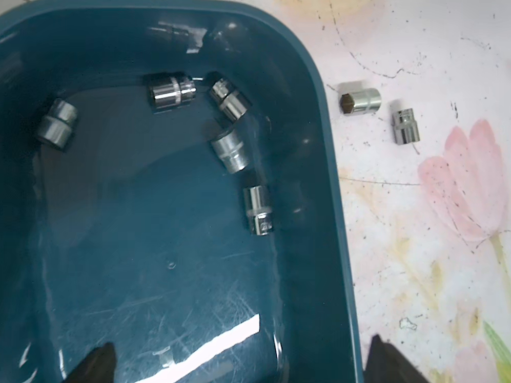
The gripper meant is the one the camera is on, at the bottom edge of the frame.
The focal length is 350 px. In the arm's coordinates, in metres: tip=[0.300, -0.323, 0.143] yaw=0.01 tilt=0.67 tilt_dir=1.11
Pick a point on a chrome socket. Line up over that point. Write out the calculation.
Chrome socket: pixel (254, 194)
Going straight down, the gripper lands at: (174, 282)
Error right in the image ≈ 0.049 m
Error up in the image ≈ 0.051 m
Image right, in the arm's axes = (cos(yaw), sin(yaw)) = (cos(0.01), sin(0.01)) = (1.000, 0.010)
Image up, in the arm's axes = (-sin(yaw), cos(yaw)) = (-0.010, 1.000)
Move = error right · image right + error up · image up = 0.049 · (1.000, 0.010) + 0.051 · (-0.010, 1.000) = (0.048, 0.051) m
Target = tip + move = (0.300, -0.323) + (0.048, 0.051) = (0.348, -0.272) m
Distance to move = √(0.048² + 0.051²) = 0.070 m
Lined up before the move (within 0.02 m)? 0.070 ≥ 0.02, so no
